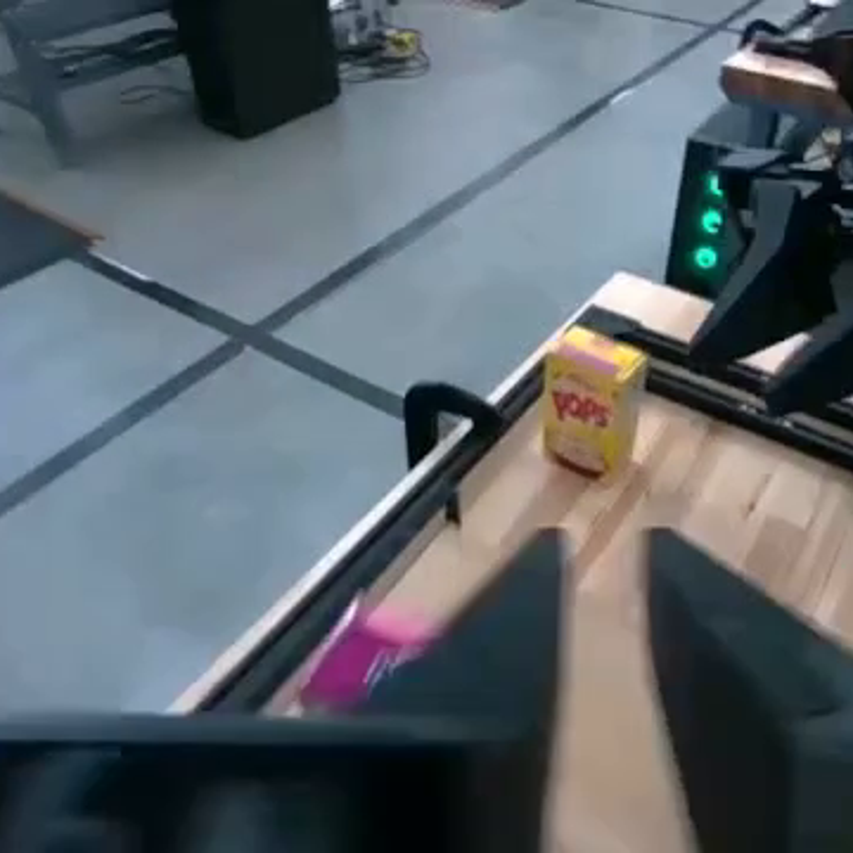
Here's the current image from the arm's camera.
**Question:** Could you tell me the width of the yellow box (m)?
**Answer:** 0.079 meters.

